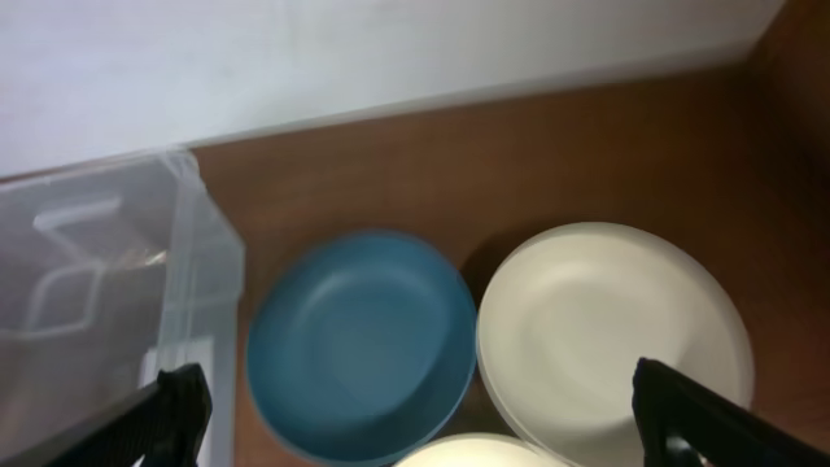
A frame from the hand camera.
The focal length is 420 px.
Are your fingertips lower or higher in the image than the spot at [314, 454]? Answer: Higher
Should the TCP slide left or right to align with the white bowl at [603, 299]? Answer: right
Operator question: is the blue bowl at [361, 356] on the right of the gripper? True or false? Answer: False
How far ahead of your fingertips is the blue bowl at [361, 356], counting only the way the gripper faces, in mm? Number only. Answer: 244
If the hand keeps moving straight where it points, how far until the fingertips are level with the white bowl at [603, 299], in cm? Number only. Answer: 26.6
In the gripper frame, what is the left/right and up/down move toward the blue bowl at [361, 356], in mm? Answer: 49 left / 203 down
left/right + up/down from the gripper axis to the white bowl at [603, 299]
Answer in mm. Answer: 181 right / 152 down
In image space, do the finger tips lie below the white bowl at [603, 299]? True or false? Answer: True
